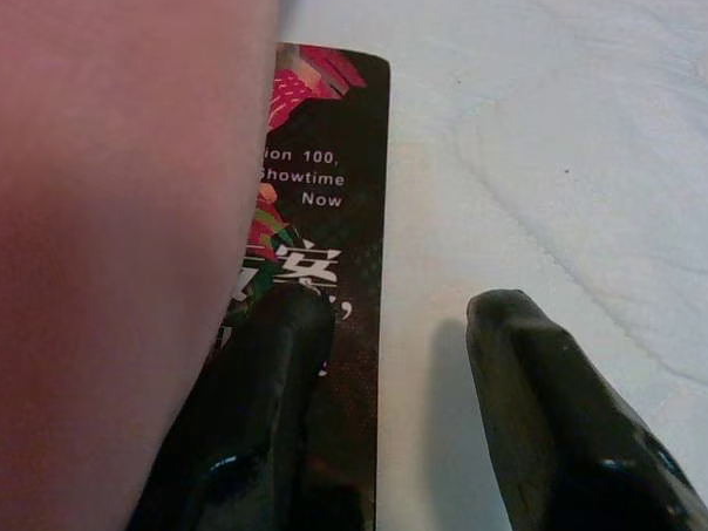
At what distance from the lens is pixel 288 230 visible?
0.373ft

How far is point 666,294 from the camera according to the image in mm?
134

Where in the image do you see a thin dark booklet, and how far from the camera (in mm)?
(338, 218), 120 mm

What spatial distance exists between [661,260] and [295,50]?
0.122 metres

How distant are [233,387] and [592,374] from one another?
5.0cm

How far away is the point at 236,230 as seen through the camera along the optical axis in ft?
0.343

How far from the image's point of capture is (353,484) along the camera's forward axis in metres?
0.093

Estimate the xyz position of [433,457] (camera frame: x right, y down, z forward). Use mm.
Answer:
(17, 42, 103)

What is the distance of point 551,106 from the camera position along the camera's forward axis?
0.163 m

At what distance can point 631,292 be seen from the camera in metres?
0.134

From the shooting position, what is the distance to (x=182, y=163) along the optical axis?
90mm

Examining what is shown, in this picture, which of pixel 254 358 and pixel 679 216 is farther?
pixel 679 216

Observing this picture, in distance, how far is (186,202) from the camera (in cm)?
8.9

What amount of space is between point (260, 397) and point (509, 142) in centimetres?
12.6

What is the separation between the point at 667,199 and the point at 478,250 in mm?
66

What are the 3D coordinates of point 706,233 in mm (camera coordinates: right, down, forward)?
(105, -9, 142)

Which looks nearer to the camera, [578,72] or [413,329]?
[413,329]

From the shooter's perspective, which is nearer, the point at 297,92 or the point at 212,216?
the point at 212,216
